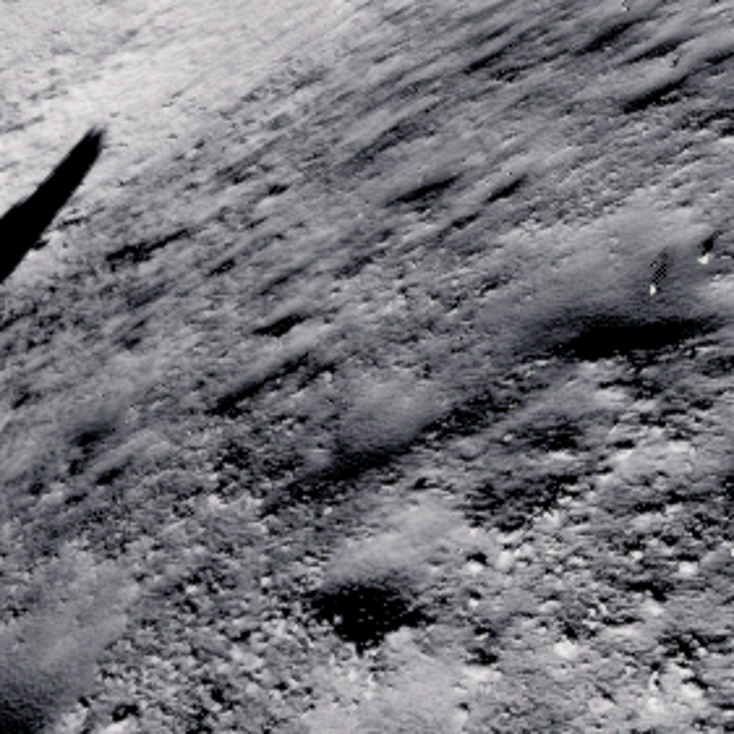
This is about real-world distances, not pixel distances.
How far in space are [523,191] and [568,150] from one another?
1.73 ft

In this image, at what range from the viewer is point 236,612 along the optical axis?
4.48 metres

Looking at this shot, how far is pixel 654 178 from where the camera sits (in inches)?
217

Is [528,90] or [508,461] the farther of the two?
[528,90]

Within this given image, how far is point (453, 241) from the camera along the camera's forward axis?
22.3 ft

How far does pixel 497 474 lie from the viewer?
413 centimetres

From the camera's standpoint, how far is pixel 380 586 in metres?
4.01

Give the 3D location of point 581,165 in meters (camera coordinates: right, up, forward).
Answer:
(1.65, 1.55, 6.37)

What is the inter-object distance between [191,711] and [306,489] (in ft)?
4.72

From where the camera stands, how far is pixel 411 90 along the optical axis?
11609 mm

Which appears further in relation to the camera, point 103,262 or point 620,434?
point 103,262

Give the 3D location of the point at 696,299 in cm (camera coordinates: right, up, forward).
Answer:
(170, 35, 427)

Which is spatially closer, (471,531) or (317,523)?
(471,531)

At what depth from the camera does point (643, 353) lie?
4177mm

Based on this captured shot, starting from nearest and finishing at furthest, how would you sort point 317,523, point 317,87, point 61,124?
point 317,523 < point 317,87 < point 61,124

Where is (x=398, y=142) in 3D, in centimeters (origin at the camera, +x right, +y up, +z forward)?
(39, 271, 1001)

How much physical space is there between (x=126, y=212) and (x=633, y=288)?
1723 centimetres

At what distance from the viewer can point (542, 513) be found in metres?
3.69

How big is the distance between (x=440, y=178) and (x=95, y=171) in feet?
66.3

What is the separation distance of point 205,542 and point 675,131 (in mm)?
4289

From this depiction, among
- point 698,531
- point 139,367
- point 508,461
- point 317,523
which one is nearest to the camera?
point 698,531

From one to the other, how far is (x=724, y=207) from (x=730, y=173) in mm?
382

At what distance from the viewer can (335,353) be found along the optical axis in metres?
6.53
